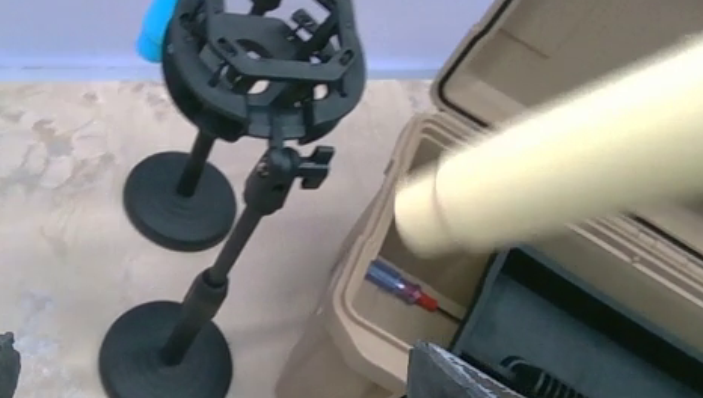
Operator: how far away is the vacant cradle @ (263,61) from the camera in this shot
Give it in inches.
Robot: 12.0 inches or so.
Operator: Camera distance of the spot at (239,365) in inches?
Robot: The depth is 21.4 inches.
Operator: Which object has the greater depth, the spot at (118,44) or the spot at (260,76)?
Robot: The spot at (118,44) sits farther back.
